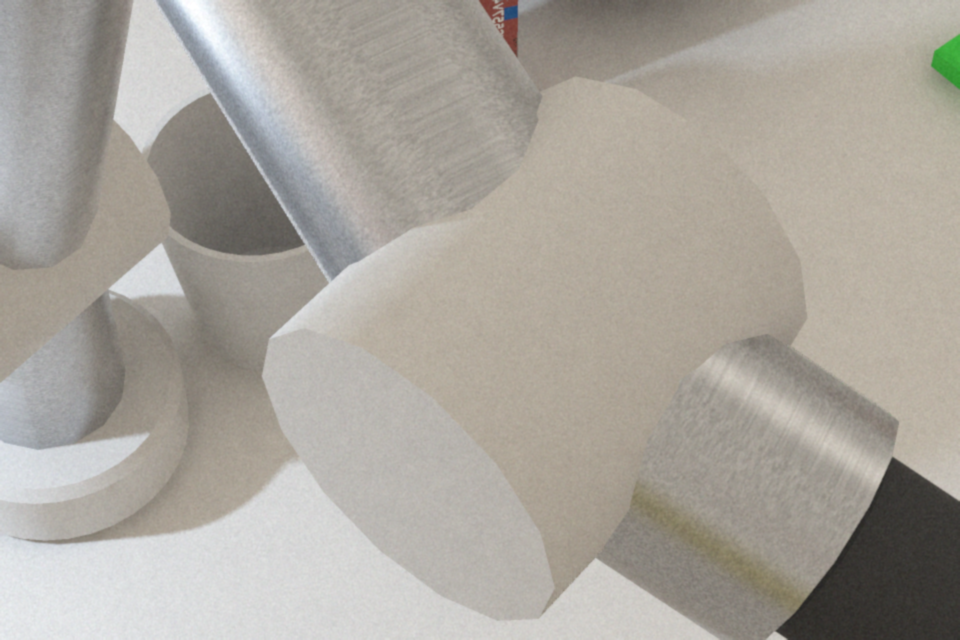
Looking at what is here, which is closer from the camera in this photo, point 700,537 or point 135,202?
point 700,537

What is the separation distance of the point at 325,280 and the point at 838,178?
0.240 meters

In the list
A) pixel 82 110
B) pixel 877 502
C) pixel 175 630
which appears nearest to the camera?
pixel 877 502

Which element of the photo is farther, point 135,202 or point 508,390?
point 135,202

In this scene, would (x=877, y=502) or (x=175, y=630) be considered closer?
(x=877, y=502)

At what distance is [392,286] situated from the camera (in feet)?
1.553

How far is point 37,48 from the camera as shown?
68.2 centimetres

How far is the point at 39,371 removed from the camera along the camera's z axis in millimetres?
873

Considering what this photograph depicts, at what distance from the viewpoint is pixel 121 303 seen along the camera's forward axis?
0.952 m

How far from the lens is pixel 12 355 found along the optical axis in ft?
2.706

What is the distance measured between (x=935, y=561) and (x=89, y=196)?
383 mm

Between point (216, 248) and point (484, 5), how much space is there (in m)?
0.147

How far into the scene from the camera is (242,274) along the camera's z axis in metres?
0.902

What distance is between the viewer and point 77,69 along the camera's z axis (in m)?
0.701

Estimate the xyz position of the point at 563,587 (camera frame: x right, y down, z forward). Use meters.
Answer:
(0.017, 0.053, 0.486)

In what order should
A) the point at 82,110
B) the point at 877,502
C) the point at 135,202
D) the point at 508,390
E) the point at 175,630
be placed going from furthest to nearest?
the point at 175,630
the point at 135,202
the point at 82,110
the point at 877,502
the point at 508,390

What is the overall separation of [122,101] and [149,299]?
10.7 centimetres

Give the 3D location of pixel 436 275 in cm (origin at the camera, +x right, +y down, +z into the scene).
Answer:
(-0.8, -0.9, 47.1)

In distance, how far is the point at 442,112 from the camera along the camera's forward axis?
0.493 meters

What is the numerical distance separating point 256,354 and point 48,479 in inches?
4.03

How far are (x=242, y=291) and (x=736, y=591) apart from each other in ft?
1.488

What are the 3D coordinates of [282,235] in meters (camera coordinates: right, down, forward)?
(-0.081, -0.035, 1.002)

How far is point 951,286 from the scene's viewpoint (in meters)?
0.999
